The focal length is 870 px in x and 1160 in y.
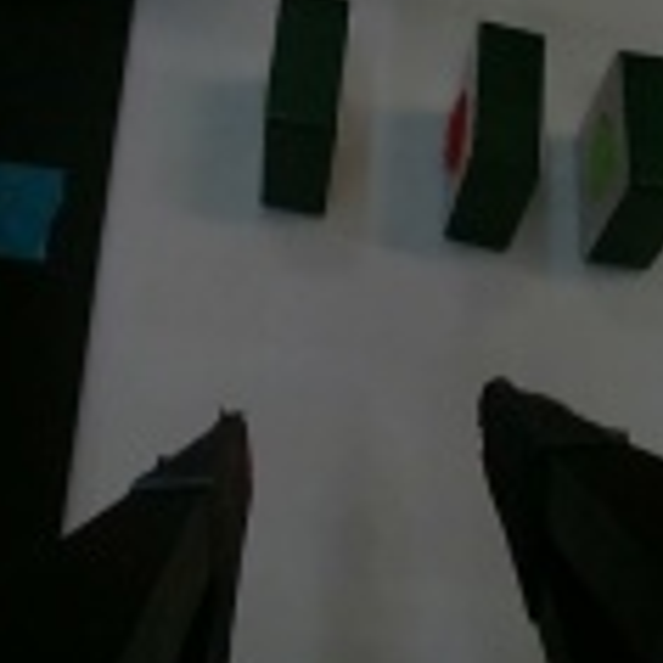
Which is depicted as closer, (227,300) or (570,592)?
(570,592)

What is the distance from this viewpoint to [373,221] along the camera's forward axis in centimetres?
25.4

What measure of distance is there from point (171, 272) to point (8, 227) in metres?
0.05

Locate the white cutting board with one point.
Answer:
[530, 643]

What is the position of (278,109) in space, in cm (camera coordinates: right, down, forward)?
(-1.4, -4.3, 22.3)

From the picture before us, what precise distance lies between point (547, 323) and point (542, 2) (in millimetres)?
88

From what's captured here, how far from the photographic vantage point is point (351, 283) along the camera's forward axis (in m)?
0.25

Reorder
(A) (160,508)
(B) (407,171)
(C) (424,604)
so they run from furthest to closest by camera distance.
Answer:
(B) (407,171) > (C) (424,604) > (A) (160,508)

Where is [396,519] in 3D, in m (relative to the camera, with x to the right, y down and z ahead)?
(0.017, 0.037, 0.228)

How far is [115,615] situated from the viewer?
0.09m

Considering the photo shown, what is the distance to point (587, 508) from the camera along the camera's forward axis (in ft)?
0.34

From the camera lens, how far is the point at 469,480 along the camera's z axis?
0.23 metres

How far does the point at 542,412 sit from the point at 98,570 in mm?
68

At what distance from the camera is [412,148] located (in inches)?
10.34

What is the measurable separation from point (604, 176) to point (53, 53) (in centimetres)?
16.5

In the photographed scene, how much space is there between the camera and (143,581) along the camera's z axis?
92 millimetres

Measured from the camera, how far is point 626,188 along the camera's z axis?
229mm

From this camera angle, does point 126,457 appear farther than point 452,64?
No
